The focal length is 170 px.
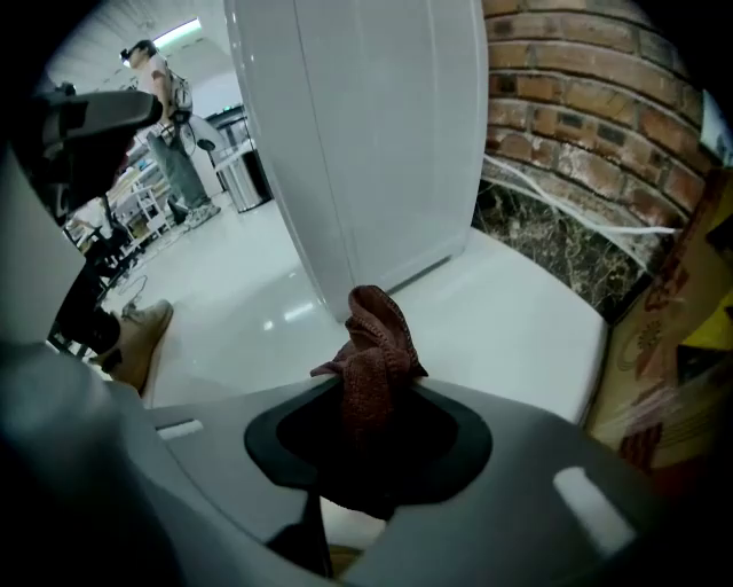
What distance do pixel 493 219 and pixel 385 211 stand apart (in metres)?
0.308

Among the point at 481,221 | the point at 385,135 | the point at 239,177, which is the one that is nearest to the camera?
the point at 385,135

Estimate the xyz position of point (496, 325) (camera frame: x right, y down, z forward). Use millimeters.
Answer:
(179, 51, 208)

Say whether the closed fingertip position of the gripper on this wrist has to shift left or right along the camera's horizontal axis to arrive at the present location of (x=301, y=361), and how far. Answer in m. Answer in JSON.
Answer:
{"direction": "left", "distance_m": 0.083}

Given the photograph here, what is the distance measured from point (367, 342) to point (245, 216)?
3.311 ft

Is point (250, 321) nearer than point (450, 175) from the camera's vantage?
No

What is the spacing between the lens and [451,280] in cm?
27.6

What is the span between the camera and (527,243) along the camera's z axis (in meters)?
0.273

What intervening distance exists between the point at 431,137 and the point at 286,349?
0.322 meters

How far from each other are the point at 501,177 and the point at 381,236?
0.314 meters

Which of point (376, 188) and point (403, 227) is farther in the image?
point (403, 227)

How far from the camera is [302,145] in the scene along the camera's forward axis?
0.102 m

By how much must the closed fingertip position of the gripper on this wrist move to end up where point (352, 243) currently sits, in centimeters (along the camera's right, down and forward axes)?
(-1.1, -10.1, 7.3)

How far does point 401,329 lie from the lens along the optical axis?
0.113m

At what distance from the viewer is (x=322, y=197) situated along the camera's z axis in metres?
0.136

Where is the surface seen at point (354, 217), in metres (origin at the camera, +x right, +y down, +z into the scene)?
(-0.014, -0.071, 0.163)

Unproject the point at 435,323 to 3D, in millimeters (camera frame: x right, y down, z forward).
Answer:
(92, 48, 227)

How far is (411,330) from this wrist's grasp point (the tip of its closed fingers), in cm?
13.6

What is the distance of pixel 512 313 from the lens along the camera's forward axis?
8.45 inches

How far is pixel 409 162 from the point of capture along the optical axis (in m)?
0.153

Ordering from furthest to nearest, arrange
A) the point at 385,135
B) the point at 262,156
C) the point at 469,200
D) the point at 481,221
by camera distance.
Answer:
1. the point at 481,221
2. the point at 469,200
3. the point at 385,135
4. the point at 262,156

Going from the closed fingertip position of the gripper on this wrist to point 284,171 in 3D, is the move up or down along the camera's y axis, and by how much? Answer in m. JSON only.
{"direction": "up", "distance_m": 0.142}

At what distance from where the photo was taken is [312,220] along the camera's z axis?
144 mm

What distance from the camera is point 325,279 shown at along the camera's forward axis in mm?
189

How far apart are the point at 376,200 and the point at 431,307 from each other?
167mm

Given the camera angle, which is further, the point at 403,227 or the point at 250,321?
the point at 250,321

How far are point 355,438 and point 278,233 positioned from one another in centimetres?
57.0
